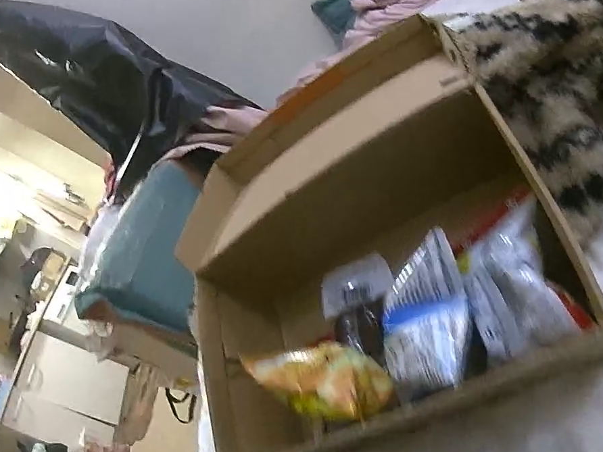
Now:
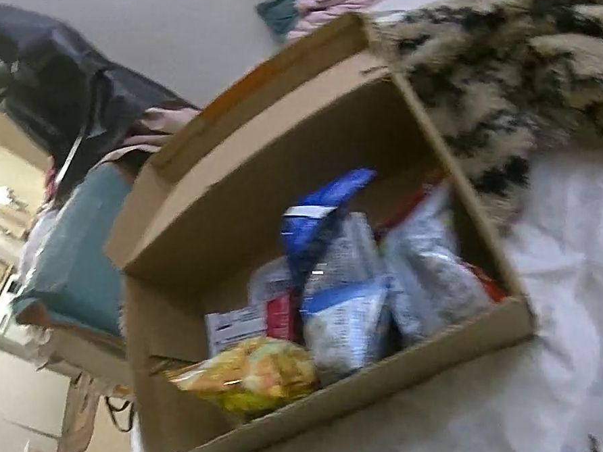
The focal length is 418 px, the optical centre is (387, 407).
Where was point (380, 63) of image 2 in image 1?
[458, 73]
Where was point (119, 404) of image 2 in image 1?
[179, 395]
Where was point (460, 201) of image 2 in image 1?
[547, 220]
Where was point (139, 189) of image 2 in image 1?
[209, 191]
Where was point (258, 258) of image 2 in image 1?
[333, 264]
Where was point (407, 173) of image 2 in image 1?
[487, 188]
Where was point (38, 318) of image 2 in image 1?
[102, 314]
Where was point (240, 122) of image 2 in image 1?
[311, 126]
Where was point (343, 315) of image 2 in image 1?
[425, 332]
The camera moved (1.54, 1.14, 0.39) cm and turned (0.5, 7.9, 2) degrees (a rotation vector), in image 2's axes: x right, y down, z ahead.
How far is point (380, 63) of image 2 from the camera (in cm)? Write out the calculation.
Same point in image 1: (458, 73)
Lens distortion: too large to triangulate
Depth by eye ≈ 21.6 cm
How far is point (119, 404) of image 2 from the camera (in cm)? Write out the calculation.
Same point in image 1: (179, 395)
Lens distortion: too large to triangulate
Depth by eye ≈ 131.0 cm
